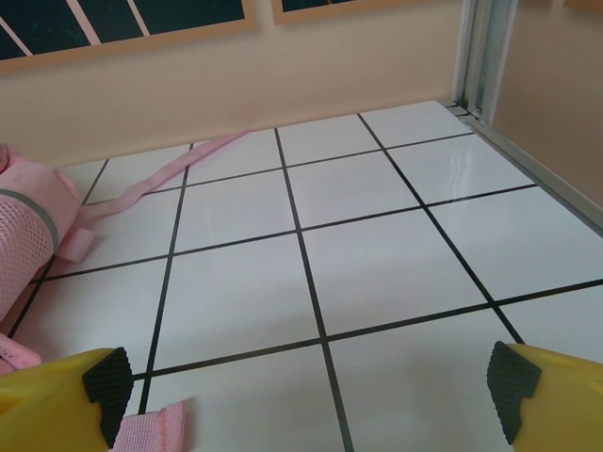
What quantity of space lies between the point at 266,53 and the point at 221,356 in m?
0.351

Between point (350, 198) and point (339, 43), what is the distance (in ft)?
0.740

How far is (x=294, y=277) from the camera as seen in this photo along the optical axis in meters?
0.251

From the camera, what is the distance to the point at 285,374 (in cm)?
19.7

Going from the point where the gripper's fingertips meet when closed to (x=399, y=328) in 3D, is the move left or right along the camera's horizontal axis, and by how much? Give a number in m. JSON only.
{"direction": "right", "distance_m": 0.053}

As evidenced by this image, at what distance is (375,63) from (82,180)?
0.364m

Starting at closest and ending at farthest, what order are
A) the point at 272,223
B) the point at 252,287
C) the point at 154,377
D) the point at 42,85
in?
the point at 154,377, the point at 252,287, the point at 272,223, the point at 42,85

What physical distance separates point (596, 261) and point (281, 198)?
9.01 inches

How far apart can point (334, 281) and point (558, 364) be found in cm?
17.2

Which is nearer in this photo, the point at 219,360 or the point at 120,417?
the point at 120,417

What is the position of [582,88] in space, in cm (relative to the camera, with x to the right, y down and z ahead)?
(25.0, -12.5, 32.7)

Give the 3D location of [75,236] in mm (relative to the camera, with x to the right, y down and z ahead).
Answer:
(-176, 5, 288)

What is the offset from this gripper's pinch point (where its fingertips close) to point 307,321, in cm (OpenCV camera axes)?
(0.2, 2.0, 12.9)

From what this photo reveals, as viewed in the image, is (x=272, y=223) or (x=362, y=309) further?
(x=272, y=223)

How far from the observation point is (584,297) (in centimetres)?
21.3

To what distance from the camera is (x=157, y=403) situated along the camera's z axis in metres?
0.193

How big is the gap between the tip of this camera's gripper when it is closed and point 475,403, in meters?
0.123

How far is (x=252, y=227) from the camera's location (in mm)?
298

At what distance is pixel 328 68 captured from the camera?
447mm

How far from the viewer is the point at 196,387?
198 millimetres

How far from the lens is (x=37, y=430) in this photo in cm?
6.4

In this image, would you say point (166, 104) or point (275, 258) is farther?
point (166, 104)

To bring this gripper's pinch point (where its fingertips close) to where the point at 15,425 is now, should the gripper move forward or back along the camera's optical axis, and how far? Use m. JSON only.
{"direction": "back", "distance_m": 0.033}

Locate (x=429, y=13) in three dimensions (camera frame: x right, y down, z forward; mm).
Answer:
(148, -251, 428)

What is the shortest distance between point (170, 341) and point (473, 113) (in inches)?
17.09

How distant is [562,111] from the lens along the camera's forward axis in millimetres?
352

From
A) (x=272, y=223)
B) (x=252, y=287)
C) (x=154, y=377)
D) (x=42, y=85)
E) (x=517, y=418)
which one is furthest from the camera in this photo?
(x=42, y=85)
